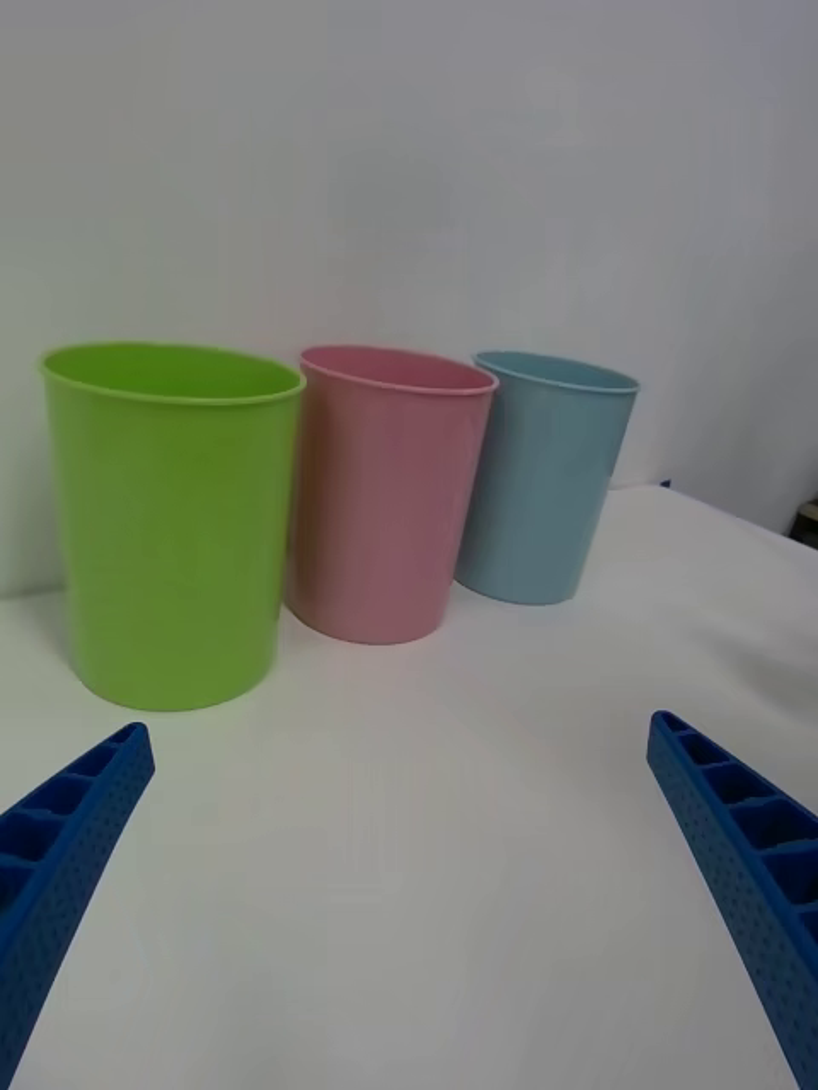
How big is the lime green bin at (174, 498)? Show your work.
Real span ≈ 25.8 cm
Opposite edges: (172, 346), (172, 709)
Span in the image = 709 - 346 = 363 px
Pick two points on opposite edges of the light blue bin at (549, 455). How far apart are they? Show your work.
Real span ≈ 26.2 cm
Opposite edges: (518, 601), (559, 357)
Span in the image = √((559 - 518)² + (601 - 357)²) = 247 px
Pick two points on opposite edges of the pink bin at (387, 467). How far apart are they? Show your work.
Real span ≈ 26.1 cm
Opposite edges: (373, 643), (401, 352)
Span in the image = √((401 - 373)² + (643 - 352)²) = 292 px
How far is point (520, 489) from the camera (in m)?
0.60
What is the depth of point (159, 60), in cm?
43.9
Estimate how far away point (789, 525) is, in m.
1.47
